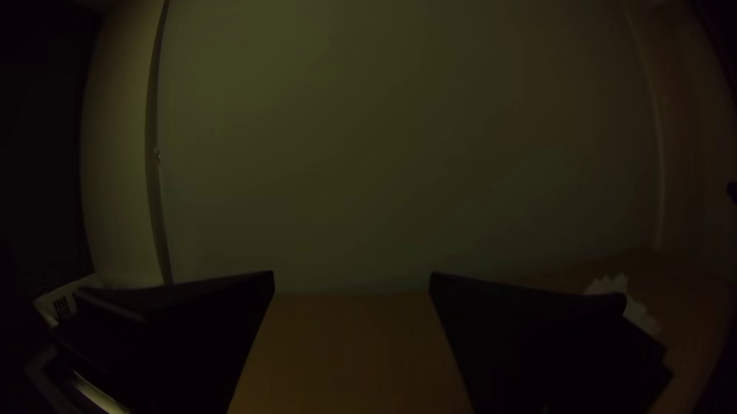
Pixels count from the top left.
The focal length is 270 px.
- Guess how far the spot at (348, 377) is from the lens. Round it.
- 30 cm
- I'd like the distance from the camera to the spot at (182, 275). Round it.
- 65 cm
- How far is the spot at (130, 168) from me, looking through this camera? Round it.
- 61 cm
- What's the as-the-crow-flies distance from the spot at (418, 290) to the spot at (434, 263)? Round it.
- 8 cm
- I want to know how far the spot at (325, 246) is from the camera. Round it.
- 60 cm
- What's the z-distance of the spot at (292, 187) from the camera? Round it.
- 59 cm
